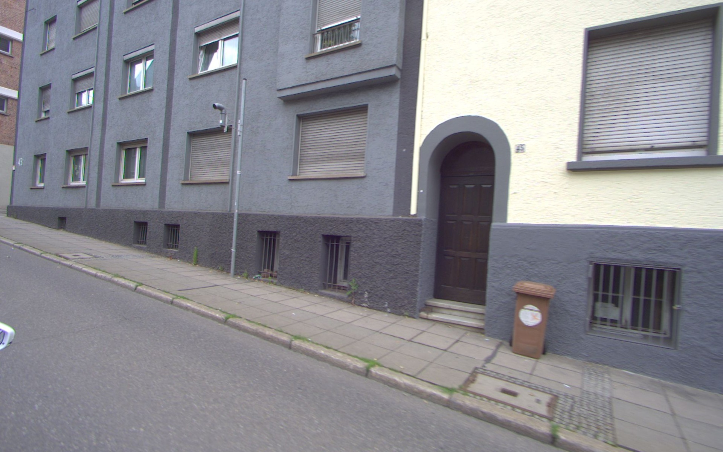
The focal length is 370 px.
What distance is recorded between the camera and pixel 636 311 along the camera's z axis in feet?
16.7

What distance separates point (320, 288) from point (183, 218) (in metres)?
4.70

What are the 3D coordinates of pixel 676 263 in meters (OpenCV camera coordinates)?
(3.74, 0.31, 4.44)

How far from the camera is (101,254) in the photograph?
9.35 m

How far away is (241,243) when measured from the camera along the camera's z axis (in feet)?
27.4

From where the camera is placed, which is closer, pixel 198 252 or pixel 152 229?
pixel 198 252

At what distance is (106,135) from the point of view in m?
12.0

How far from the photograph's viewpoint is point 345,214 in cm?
702

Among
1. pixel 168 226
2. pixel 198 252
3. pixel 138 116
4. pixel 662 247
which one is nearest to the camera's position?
pixel 662 247

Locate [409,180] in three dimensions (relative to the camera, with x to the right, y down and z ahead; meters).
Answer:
(0.80, -0.91, 6.33)

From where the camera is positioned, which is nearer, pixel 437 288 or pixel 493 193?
pixel 493 193

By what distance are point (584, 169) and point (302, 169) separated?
5142mm

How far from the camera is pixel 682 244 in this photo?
4411 mm

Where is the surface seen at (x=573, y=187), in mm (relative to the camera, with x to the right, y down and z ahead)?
(2892, -648, 5114)

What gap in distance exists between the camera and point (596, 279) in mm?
5366

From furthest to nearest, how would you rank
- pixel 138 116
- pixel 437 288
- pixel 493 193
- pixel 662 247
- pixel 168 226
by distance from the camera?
pixel 138 116
pixel 168 226
pixel 437 288
pixel 493 193
pixel 662 247

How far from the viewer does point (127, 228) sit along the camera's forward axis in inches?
430

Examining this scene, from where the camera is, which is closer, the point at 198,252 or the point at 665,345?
the point at 665,345

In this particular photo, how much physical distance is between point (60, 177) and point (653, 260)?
57.4 feet

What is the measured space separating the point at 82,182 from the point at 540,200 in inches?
584

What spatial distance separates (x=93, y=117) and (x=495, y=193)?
13.4 metres

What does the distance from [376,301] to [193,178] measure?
6292mm

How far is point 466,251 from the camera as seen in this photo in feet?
21.0
